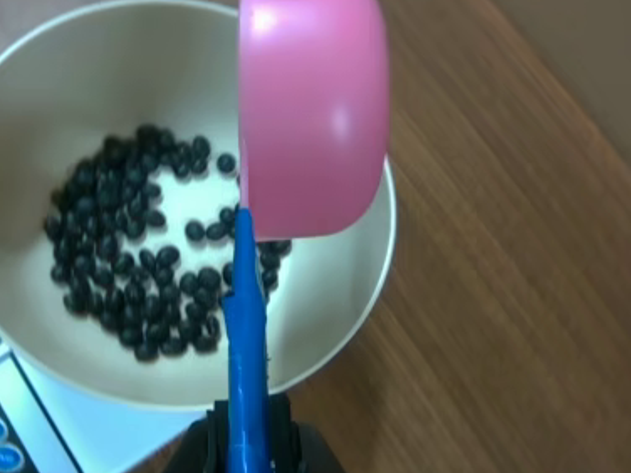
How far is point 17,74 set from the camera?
0.20m

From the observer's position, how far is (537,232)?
1.225 feet

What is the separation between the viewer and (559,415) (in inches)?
13.03

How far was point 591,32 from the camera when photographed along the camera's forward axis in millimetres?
401

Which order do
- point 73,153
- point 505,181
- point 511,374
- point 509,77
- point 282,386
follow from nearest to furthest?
point 282,386 < point 73,153 < point 511,374 < point 505,181 < point 509,77

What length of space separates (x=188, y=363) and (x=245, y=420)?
16.3 centimetres

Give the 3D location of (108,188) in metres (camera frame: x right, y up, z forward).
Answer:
(-0.098, 0.023, 0.248)

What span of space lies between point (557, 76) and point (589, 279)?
0.16m

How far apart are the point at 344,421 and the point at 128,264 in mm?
141

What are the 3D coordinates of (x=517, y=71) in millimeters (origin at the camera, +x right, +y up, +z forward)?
(147, 121, 420)

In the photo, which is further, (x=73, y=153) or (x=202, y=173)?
(x=202, y=173)

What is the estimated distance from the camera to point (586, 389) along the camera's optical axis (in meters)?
0.34

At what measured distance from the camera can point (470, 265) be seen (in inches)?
13.72

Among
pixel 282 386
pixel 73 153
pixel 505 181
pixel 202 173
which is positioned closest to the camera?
pixel 282 386

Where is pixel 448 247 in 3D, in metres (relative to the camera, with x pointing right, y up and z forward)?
(0.081, -0.007, 0.348)

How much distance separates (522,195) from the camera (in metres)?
0.38

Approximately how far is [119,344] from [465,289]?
8.23 inches

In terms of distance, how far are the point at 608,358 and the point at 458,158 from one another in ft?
0.51

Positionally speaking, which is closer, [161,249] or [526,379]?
[161,249]

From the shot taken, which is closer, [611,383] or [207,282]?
[207,282]

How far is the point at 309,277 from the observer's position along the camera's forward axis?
258 millimetres

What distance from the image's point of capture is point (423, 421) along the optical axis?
30.3 cm
